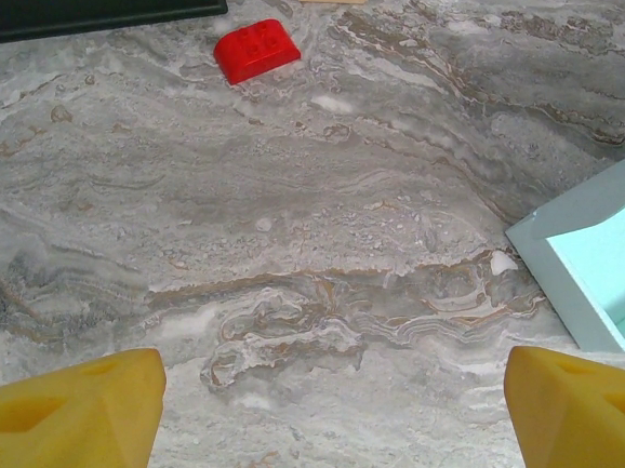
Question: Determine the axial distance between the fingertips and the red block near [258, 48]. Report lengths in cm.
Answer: 27.9

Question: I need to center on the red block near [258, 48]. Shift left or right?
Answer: left

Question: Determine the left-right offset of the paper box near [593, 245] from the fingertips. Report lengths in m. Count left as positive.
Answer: -0.206

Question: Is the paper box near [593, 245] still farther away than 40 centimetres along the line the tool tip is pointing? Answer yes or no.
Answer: no

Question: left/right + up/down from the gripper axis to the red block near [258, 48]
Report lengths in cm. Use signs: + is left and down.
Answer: [5.7, -4.6]

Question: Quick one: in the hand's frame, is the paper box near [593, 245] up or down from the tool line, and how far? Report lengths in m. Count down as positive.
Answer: 0.095

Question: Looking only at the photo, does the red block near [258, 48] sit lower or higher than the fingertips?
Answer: higher

